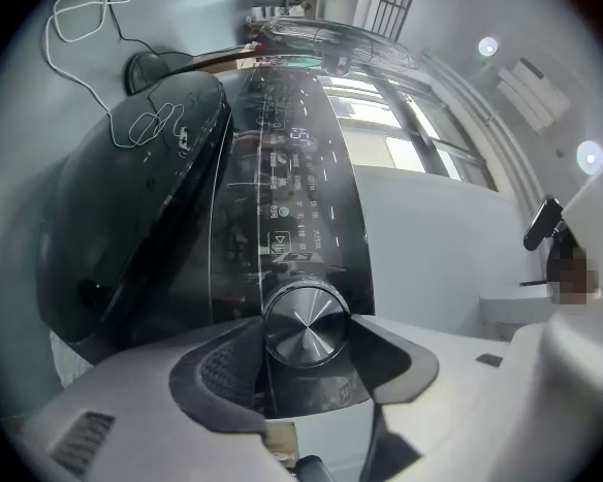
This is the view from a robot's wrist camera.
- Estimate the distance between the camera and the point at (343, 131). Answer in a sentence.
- The camera is 156.3 cm from the point at (343, 131).
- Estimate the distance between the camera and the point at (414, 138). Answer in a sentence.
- The camera is 156.7 cm from the point at (414, 138).
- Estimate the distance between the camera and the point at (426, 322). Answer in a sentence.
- The camera is 82.0 cm from the point at (426, 322).
